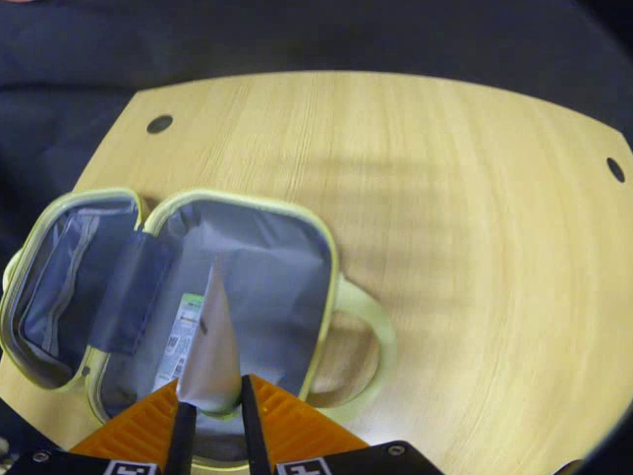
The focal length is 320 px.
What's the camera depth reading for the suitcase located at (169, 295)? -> Close to 32.3 centimeters.
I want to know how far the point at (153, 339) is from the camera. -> Maybe 29.3 centimeters.
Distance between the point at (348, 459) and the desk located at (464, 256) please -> ~32.6 centimeters
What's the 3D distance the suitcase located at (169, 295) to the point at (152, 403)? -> Roughly 25.0 centimeters.
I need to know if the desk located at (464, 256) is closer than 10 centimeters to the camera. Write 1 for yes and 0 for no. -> 0
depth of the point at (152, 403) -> Roughly 9.6 centimeters from the viewpoint.
